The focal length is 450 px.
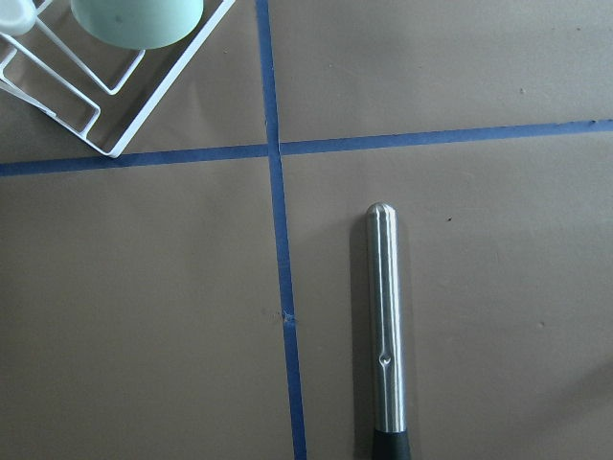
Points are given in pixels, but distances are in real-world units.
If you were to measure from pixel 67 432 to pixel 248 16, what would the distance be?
0.351 metres

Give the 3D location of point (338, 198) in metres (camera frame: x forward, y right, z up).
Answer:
(0.354, 0.025, 0.027)

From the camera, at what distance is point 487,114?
36.1 centimetres

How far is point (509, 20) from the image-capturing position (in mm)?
362

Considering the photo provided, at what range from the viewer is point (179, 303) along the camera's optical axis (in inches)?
13.64

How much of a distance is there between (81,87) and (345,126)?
205 mm

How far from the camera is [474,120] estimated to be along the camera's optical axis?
14.20 inches

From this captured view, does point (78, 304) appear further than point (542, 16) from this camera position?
No

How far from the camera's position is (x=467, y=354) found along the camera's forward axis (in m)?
0.361

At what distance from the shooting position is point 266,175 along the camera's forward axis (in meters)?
0.351

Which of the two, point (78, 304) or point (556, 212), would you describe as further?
point (556, 212)

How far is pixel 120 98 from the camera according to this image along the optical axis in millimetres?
342

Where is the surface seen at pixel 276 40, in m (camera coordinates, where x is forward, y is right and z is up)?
(0.350, -0.024, 0.151)

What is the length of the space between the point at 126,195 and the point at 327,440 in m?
0.248

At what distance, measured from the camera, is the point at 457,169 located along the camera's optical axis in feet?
1.181

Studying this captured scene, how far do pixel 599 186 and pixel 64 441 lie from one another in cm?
47.2

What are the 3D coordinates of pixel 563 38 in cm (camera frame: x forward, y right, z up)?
(36.5, 21.1, 16.0)

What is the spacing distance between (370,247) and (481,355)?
128 millimetres

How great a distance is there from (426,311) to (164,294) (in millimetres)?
208

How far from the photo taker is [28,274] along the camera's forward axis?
13.34 inches
